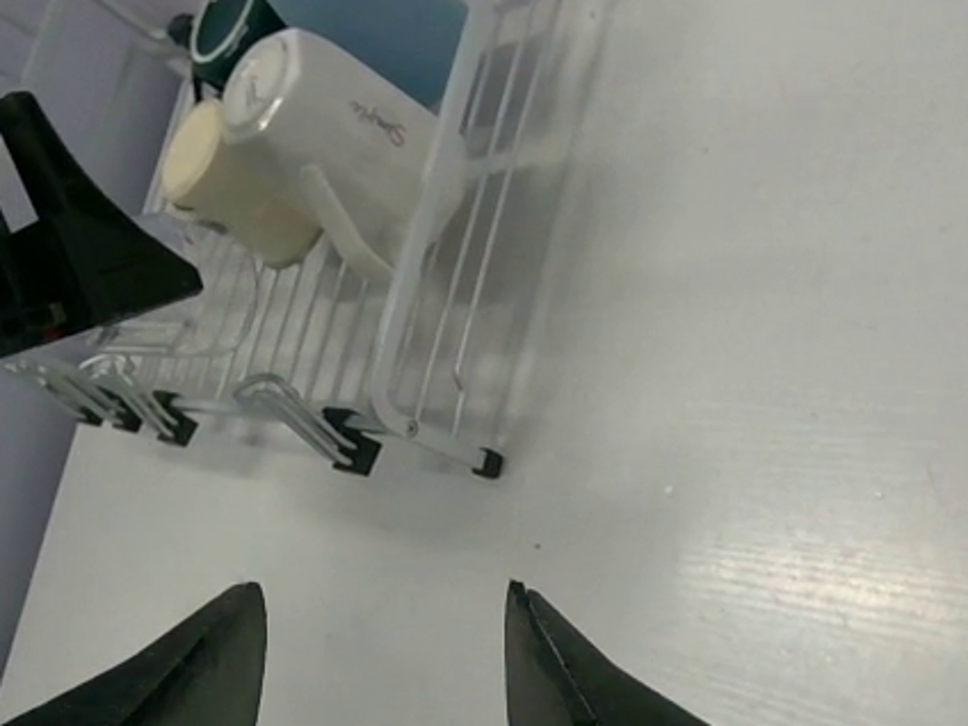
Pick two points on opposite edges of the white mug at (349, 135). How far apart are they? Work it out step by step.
Physical span ~ 7.3 cm
Edges: (288, 197), (396, 89)
Apparent span = sqrt((396 - 288)**2 + (197 - 89)**2) = 153 px
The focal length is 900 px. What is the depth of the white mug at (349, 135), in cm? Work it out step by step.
Distance = focal length * physical span / apparent span = 900 * 7.3 / 153 = 42.9 cm
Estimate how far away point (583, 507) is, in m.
0.431
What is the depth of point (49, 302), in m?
0.394
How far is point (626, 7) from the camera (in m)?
0.496
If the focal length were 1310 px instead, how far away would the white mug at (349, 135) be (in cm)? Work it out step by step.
Distance = focal length * physical span / apparent span = 1310 * 7.3 / 153 = 62.5 cm
